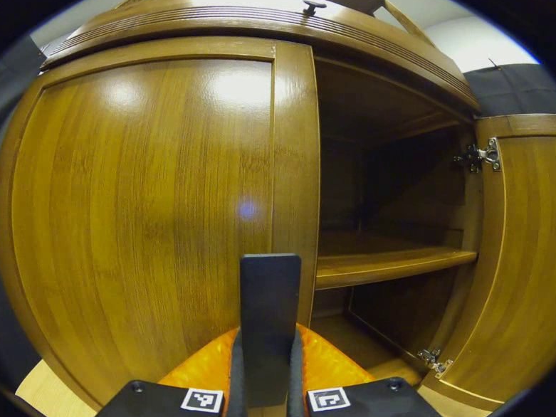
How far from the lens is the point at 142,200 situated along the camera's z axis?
0.126 meters

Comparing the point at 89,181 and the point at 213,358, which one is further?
the point at 89,181

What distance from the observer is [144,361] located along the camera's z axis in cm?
12.3

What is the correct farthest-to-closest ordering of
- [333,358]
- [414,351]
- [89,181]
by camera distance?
[414,351]
[89,181]
[333,358]

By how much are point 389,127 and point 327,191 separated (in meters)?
0.219

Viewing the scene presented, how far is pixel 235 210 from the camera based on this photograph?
14.6cm

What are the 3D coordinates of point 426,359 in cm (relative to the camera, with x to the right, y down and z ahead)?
(28.4, 30.3, 26.2)

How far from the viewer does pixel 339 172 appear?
0.518m

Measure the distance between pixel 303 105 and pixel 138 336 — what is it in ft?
0.775

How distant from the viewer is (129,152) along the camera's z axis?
121 millimetres

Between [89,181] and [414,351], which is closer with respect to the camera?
[89,181]

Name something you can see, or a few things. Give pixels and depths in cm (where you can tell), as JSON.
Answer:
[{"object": "dark upright bar handle", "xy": [270, 323], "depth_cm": 10.9}, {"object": "shoe cabinet", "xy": [236, 28]}]

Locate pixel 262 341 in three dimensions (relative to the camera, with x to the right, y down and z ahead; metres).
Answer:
(-0.008, 0.084, 0.106)

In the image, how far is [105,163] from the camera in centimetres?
11.6

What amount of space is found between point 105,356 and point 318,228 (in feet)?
0.736

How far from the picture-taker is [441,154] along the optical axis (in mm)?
300

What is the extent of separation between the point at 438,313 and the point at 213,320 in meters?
0.366

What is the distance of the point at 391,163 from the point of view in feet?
1.430
